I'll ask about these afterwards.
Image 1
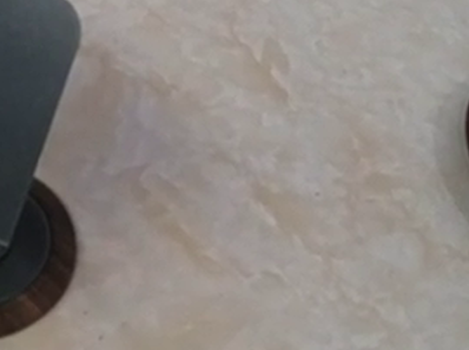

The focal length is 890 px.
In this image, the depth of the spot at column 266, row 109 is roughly forty-eight centimetres.
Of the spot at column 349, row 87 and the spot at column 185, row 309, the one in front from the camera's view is the spot at column 185, row 309.
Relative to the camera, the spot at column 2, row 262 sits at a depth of thirty-eight centimetres.
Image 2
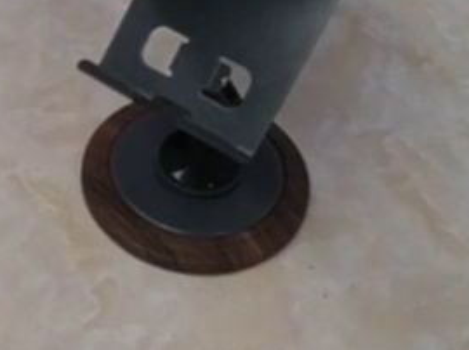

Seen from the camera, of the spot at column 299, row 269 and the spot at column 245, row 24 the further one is the spot at column 299, row 269.
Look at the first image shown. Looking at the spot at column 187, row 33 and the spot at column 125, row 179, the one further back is the spot at column 187, row 33.
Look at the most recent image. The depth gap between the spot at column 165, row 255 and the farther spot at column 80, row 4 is nine centimetres.
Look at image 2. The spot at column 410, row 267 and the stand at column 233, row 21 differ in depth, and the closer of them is the stand at column 233, row 21.
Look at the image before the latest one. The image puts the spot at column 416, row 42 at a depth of fifty-four centimetres.
